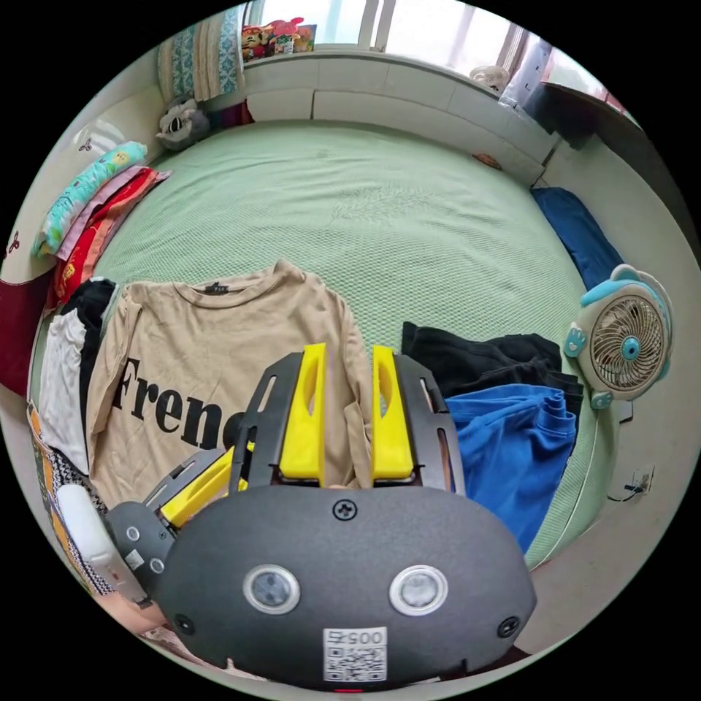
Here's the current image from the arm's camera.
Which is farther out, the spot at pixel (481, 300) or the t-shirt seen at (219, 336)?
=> The spot at pixel (481, 300) is farther.
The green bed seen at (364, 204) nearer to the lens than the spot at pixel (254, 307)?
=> no
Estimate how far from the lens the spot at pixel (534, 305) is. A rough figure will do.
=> 369 mm, roughly.
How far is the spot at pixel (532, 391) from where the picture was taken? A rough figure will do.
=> It's roughly 195 mm from the lens.
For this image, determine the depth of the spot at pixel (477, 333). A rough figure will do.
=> 317 mm.
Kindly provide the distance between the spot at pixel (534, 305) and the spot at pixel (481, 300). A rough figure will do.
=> The distance is about 190 mm.
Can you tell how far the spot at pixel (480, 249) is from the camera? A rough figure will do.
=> Close to 405 mm.
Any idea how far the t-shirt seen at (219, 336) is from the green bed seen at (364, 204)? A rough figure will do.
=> Looks like 432 mm.
